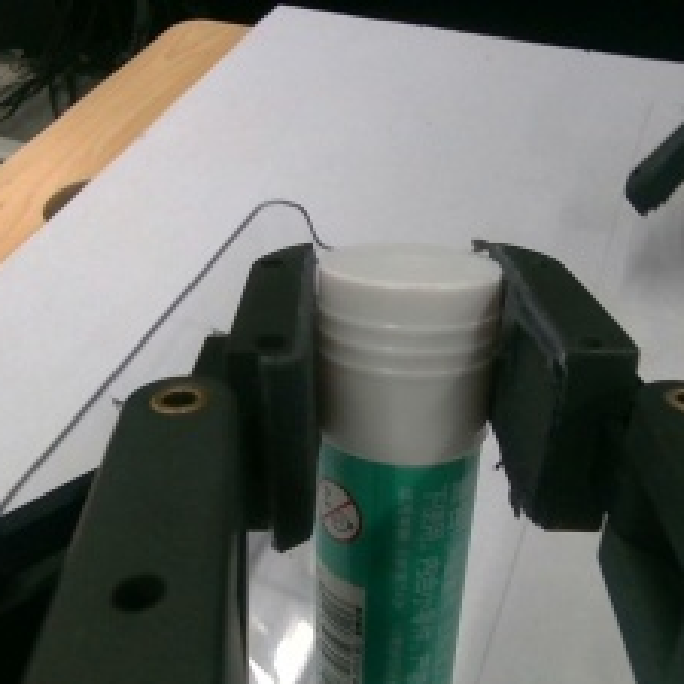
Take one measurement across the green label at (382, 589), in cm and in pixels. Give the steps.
Physical size ≈ 2.2 cm
Edges: (321, 586), (461, 594)
Apparent size = √((461 − 321)² + (594 − 586)²) = 140 px
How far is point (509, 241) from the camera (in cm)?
35.0
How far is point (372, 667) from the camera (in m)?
0.103
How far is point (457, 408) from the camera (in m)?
0.090
